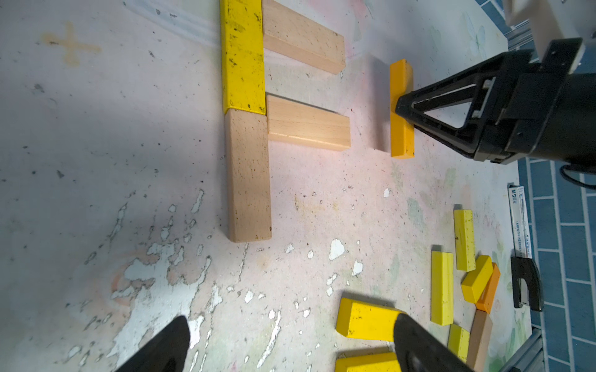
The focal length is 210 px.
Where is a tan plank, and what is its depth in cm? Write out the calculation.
Pixel: (295, 36)
Edges: (262, 20), (345, 63)
Size in the image = sqrt((345 - 262)^2 + (63 - 20)^2) = 93 px
Real size ≈ 8.5 cm
Depth = focal length * real size / size in the image = 210 * 8.5 / 93 = 19.2 cm
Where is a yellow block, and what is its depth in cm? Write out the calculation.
Pixel: (243, 65)
Edges: (221, 58), (263, 56)
Size in the image = sqrt((263 - 221)^2 + (58 - 56)^2) = 42 px
Real size ≈ 3.1 cm
Depth = focal length * real size / size in the image = 210 * 3.1 / 42 = 15.5 cm
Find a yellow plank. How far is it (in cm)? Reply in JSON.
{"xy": [441, 259], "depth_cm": 28.2}
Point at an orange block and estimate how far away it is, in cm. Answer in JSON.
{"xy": [485, 303], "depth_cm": 34.5}
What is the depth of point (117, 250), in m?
0.121
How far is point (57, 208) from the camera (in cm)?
10.9
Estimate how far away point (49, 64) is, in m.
0.111
